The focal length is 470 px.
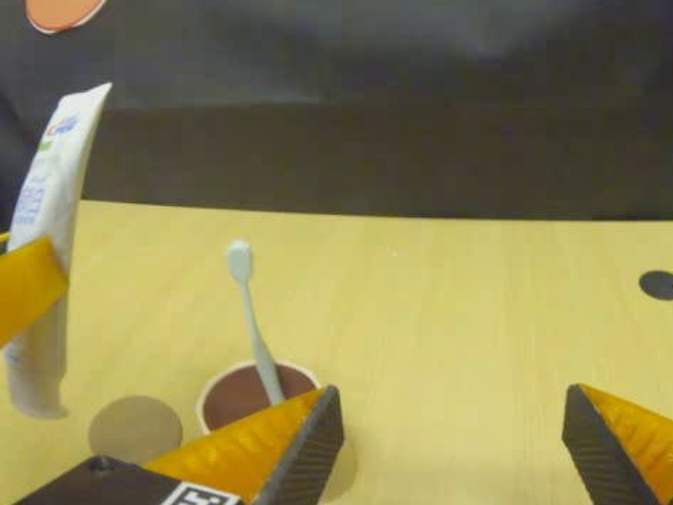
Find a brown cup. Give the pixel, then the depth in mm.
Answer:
(238, 393), 265 mm

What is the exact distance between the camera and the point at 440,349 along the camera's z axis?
0.374 meters

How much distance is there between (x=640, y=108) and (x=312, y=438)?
464 mm

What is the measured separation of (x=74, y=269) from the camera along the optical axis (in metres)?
0.540

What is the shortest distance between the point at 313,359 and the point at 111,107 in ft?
1.637

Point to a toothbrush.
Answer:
(249, 316)

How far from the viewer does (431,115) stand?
45.8 cm

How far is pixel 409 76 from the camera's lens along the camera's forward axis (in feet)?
1.429

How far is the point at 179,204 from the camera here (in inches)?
26.07

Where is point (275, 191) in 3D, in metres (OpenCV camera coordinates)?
(-0.083, -0.089, 0.596)

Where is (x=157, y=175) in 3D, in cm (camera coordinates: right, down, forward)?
(-27.5, -11.9, 63.8)

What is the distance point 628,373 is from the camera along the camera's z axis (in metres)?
0.301

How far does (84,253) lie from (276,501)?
593 mm

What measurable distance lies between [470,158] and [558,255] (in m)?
0.159

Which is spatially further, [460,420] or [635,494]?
[460,420]

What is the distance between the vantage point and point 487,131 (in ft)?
1.480

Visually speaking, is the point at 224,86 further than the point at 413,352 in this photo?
Yes

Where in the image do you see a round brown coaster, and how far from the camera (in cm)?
(135, 428), 33.0 cm

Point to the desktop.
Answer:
(470, 288)

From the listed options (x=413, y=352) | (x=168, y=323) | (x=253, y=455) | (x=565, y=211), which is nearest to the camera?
(x=253, y=455)

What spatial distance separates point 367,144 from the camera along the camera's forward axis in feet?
1.667
